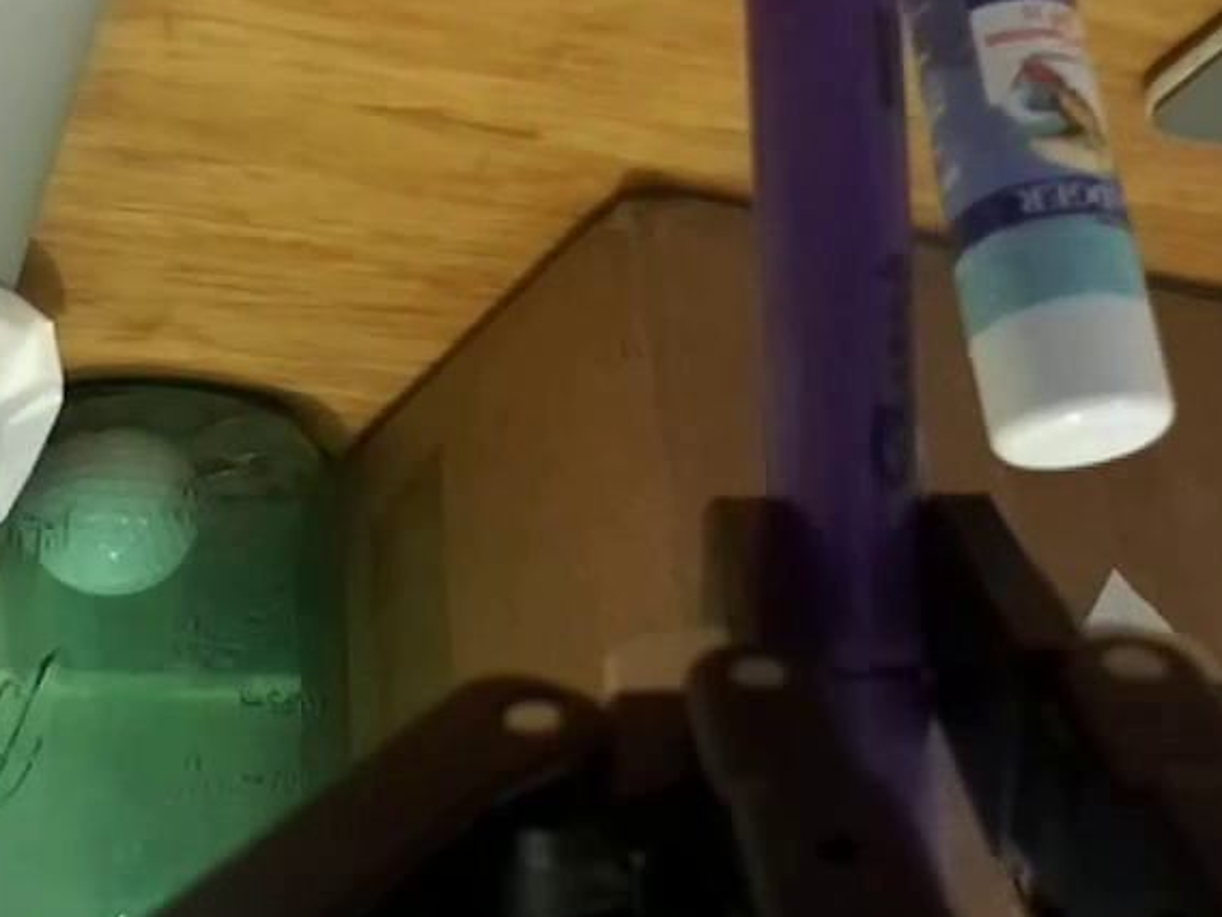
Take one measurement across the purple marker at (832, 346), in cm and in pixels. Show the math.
Physical size ≈ 1.5 cm
Opposite edges: (765, 350), (911, 343)
Size in the image = √((911 − 765)² + (350 − 343)²) = 146 px
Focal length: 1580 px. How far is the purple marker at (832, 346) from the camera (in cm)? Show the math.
Depth = focal length × physical size / size in the image = 1580 × 1.5 / 146 = 16.2 cm
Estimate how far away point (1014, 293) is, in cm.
19.8
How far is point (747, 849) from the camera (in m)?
0.10
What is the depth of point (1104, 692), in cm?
12.3
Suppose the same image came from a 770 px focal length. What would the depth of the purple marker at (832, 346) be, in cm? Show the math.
Depth = focal length × physical size / size in the image = 770 × 1.5 / 146 = 7.9 cm
